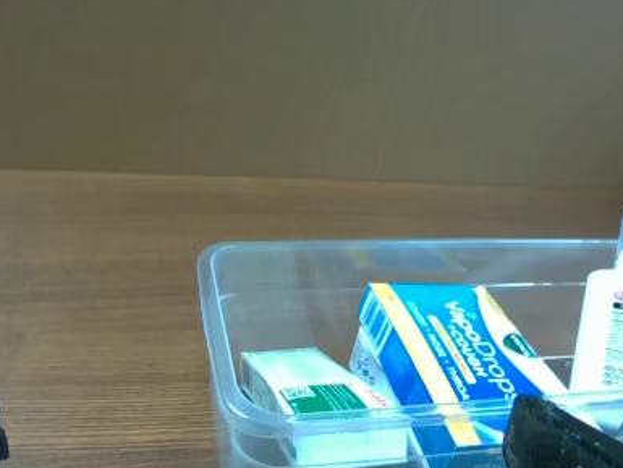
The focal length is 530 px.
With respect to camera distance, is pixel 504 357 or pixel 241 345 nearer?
pixel 504 357

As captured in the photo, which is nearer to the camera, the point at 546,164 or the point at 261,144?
the point at 261,144

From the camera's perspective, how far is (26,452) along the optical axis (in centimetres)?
26.7

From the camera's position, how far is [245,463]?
216 mm

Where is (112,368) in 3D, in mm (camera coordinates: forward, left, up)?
(331, 130, -88)

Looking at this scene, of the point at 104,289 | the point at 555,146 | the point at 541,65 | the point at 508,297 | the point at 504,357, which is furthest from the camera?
the point at 555,146

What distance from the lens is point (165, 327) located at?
0.374 meters

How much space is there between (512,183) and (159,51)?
1.559ft

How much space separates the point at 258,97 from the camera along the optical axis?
23.10 inches

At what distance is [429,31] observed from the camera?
589mm

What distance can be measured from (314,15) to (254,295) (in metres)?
0.363

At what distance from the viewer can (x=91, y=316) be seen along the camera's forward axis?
14.66 inches

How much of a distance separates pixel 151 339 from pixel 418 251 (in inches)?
7.53

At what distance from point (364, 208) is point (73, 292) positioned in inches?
12.83

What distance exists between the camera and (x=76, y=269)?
42.1 cm

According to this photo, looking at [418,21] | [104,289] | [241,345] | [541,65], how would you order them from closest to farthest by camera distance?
[241,345]
[104,289]
[418,21]
[541,65]

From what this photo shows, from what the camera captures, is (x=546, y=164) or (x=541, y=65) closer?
(x=541, y=65)

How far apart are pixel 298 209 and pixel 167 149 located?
0.170m

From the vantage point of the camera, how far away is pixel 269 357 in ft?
0.969

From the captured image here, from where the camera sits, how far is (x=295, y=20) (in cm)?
55.2

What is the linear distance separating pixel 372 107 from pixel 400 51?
0.223ft

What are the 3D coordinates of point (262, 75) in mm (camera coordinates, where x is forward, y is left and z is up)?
(575, 54, 174)

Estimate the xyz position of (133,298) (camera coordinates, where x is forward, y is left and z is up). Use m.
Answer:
(0.397, 0.139, -0.050)
